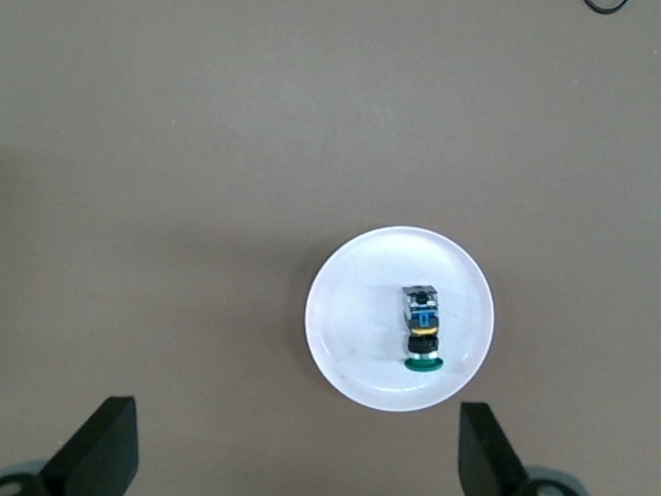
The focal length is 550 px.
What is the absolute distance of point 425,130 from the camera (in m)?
0.540

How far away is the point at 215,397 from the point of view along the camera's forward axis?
575 millimetres

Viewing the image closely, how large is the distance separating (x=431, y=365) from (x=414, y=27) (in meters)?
0.331

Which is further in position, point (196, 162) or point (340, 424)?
point (340, 424)

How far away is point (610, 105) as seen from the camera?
53.7cm

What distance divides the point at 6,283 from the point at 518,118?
0.540m

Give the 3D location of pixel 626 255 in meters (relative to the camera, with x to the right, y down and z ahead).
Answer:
(0.303, 0.007, 0.557)

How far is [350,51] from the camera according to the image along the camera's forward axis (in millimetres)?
529

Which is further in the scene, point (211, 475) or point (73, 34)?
point (211, 475)

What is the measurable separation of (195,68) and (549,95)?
13.85 inches

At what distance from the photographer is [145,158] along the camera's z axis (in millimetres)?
542

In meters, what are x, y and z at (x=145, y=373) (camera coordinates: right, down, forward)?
(-0.188, 0.127, 0.571)

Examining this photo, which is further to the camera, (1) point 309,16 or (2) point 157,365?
(2) point 157,365

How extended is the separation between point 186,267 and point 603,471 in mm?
485

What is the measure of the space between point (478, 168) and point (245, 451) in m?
0.376

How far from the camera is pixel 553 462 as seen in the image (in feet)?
1.927

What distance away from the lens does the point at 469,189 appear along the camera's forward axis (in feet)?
1.798

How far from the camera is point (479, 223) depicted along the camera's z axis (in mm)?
553

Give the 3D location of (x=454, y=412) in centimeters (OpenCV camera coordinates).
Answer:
(12.8, 17.1, 57.9)

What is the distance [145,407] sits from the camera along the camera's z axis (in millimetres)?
575

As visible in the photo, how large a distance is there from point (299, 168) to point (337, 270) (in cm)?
10.9
